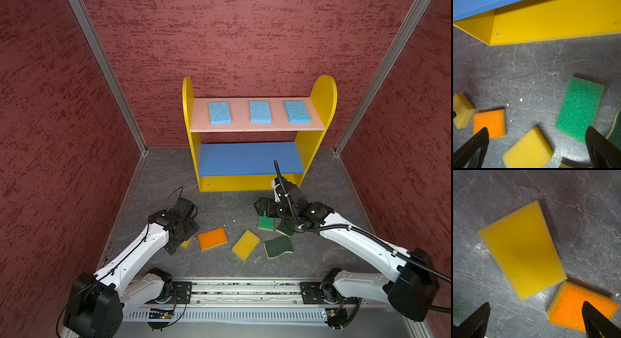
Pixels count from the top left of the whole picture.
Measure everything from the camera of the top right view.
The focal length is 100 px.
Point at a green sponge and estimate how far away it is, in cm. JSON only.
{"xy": [579, 108], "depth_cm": 20.3}
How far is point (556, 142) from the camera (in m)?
0.229
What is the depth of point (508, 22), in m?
0.342
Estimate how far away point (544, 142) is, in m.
0.225
